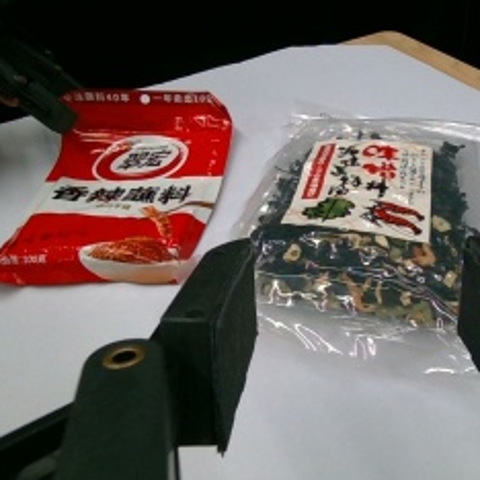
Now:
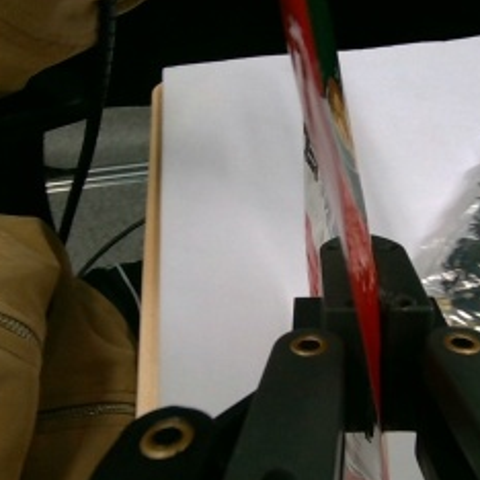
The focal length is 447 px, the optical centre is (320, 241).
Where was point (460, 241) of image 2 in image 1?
[261, 217]
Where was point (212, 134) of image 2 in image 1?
[12, 187]
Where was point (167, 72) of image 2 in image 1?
out of view
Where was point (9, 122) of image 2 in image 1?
out of view
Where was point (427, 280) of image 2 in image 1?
hidden
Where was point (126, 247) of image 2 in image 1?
out of view
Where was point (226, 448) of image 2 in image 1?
on the gripper
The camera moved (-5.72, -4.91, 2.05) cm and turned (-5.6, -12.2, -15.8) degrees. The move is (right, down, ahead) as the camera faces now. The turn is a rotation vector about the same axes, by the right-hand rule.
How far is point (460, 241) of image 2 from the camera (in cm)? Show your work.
In image 1: (261, 217)
Lens distortion: small
With the camera's turn undone = (261, 217) rotated by (5.6, 12.2, 15.8) degrees = (370, 171)
Shift in x = 370 − 460 = -90 px
Pixels from centre = 370 − 320 = 50 px
Depth = (focal length × move right − pixels from centre × move ahead) / shift = (447 × (-5.72) − 50 × 2.05) / (-90) = (-2556.84 − 102.5) / (-90) = -2659.34 / (-90) = 29.5 cm
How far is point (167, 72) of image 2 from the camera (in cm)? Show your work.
In image 1: out of view, so can't triangulate
Depth ≈ 46.7 cm
